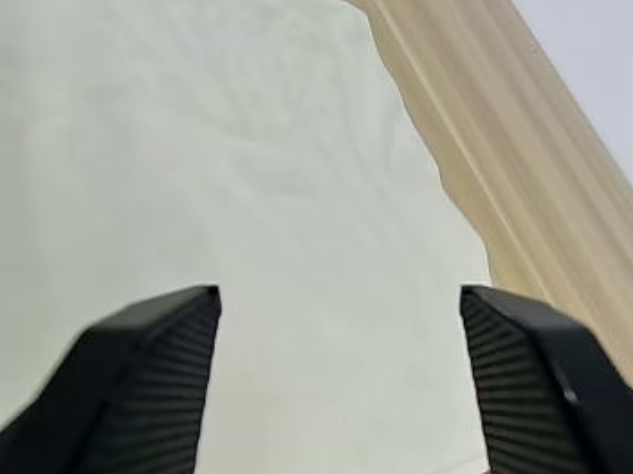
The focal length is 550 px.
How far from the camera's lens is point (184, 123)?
0.762ft

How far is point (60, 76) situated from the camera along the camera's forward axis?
19.5 cm

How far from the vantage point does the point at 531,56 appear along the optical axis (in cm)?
60.2

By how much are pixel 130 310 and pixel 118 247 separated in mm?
98

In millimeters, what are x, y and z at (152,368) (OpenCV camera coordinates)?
(-22, 17, 71)

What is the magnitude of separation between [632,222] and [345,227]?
16.12 inches

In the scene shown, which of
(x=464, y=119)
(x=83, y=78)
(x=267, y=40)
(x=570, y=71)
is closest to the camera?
(x=83, y=78)

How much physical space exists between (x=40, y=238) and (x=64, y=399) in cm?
10.9

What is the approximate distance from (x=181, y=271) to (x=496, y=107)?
404 millimetres

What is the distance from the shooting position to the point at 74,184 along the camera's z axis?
17.5 centimetres

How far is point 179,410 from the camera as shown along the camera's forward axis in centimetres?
8.0

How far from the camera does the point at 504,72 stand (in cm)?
55.3

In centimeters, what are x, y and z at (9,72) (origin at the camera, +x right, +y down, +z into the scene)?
(-10.2, -5.4, 18.0)

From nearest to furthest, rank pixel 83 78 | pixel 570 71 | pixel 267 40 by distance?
pixel 83 78, pixel 267 40, pixel 570 71

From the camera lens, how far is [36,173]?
16.7cm

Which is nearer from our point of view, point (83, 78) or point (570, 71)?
point (83, 78)

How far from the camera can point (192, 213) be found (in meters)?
0.21

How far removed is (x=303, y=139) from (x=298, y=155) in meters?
0.02

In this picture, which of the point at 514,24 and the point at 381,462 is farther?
the point at 514,24

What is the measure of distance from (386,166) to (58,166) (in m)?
0.21

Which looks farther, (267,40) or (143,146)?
(267,40)

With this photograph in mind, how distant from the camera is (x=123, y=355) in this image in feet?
0.22

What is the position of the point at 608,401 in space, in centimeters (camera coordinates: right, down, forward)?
(3.3, 1.9, 6.3)
